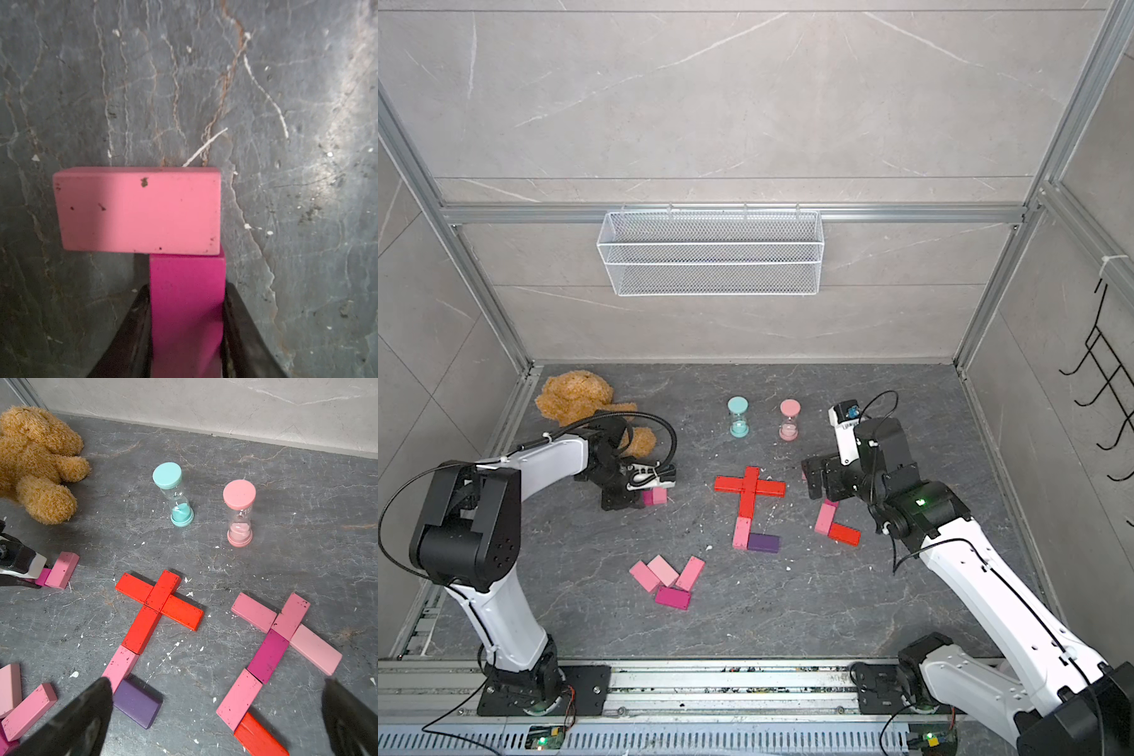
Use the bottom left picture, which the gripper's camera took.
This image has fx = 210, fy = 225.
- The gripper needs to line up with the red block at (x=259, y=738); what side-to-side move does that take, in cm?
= right by 4
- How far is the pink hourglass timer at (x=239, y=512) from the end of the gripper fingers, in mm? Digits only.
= 232
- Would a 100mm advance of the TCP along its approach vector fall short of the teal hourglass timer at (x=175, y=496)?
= Yes.
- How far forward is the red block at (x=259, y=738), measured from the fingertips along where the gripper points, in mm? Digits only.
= 74
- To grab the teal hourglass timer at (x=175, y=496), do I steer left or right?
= left
